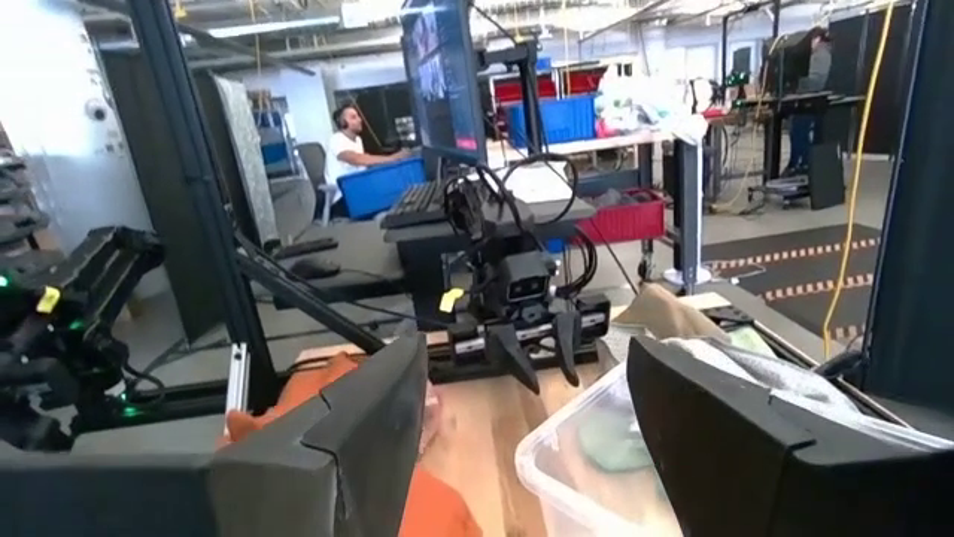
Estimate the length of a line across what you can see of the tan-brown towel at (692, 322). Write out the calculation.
Actual size ≈ 11.9 cm
Endpoints: (632, 302), (726, 334)
Apparent size = sqrt((726 - 632)^2 + (334 - 302)^2) = 99 px
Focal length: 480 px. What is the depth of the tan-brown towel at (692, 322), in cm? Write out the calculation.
Distance = focal length * actual size / apparent size = 480 * 11.9 / 99 = 57.7 cm
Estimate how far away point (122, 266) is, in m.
0.783
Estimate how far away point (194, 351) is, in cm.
336.7
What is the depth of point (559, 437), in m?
0.365
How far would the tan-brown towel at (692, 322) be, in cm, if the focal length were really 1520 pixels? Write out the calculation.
Distance = focal length * actual size / apparent size = 1520 * 11.9 / 99 = 182.7 cm
